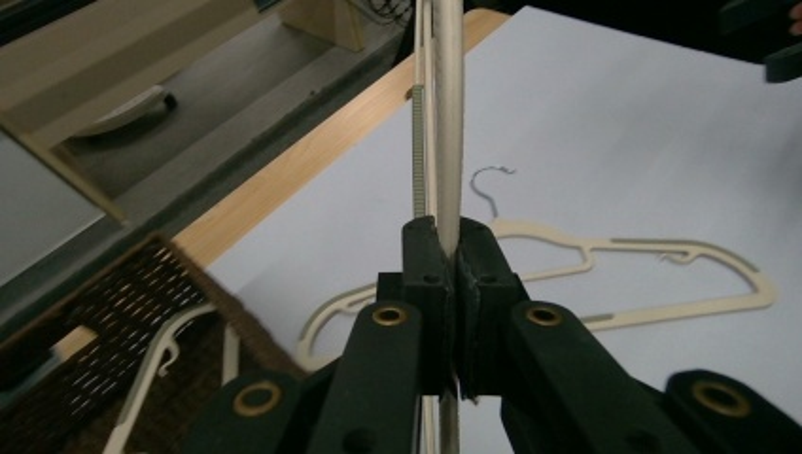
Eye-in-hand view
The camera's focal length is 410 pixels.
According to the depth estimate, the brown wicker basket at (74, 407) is 35.2 centimetres from the camera.
